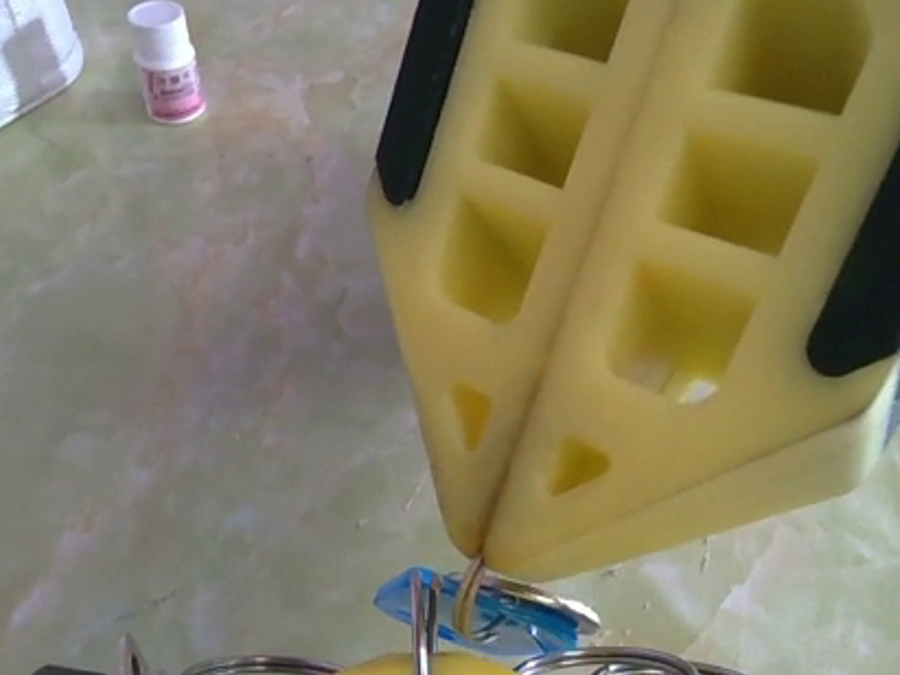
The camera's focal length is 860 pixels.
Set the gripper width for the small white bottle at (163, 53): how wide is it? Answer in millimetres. I'd estimate 27 millimetres.
